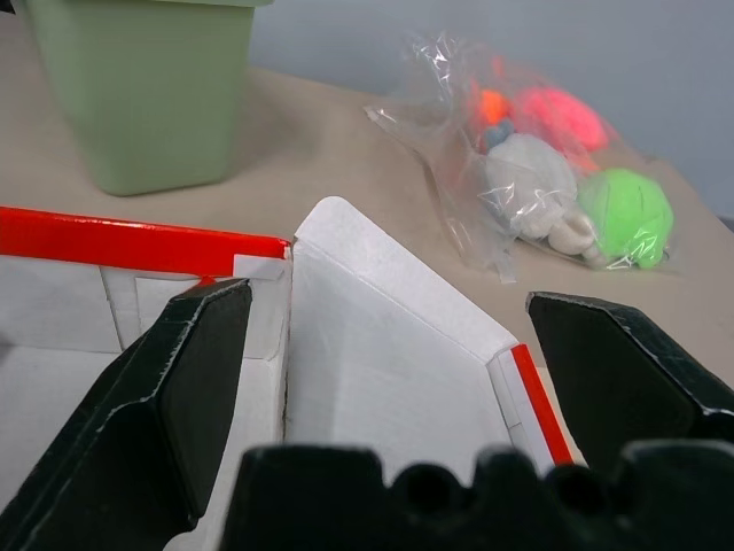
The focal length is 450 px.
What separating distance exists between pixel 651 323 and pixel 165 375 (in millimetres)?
74

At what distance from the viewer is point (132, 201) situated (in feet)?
0.998

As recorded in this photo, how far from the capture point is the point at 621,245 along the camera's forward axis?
38.3 cm

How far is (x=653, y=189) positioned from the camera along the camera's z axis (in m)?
0.415

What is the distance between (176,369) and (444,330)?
0.717 feet

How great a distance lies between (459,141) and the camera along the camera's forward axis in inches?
13.96

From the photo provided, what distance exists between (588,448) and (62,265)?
18.2 centimetres

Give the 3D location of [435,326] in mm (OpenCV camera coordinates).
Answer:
(43, 32, 265)

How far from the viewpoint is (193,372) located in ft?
0.219

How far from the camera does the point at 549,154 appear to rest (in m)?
0.368

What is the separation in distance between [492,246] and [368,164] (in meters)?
0.129

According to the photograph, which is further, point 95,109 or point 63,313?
point 95,109

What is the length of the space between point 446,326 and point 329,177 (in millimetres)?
171

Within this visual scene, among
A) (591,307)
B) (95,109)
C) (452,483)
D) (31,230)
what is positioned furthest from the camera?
(95,109)

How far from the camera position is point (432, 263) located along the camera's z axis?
317 mm

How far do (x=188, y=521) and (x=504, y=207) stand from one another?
1.018ft

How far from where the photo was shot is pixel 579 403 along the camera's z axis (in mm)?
82

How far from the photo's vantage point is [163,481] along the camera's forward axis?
0.202ft

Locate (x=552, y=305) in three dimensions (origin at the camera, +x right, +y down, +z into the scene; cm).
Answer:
(4.0, 0.7, 9.4)

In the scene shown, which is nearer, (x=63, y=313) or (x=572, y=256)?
(x=63, y=313)

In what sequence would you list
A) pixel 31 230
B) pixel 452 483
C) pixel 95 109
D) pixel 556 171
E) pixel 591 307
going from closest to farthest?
1. pixel 452 483
2. pixel 591 307
3. pixel 31 230
4. pixel 95 109
5. pixel 556 171

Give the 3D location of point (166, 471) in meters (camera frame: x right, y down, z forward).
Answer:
(-0.026, 0.027, 0.061)

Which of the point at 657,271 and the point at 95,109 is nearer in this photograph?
the point at 95,109
